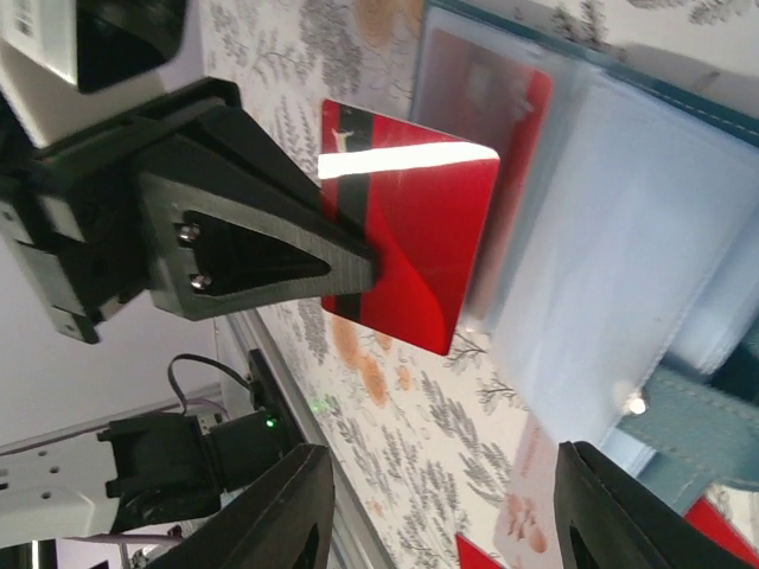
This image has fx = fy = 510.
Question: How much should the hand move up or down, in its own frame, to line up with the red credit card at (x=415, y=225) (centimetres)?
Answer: 2.2 cm up

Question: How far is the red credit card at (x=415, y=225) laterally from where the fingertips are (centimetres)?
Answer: 1.2 cm to the left

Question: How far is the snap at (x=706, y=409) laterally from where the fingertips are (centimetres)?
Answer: 5.5 cm to the right

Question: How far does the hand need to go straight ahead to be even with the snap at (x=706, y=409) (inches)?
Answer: approximately 0.7 in

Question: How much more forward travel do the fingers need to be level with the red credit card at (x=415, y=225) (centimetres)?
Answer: approximately 7.9 cm

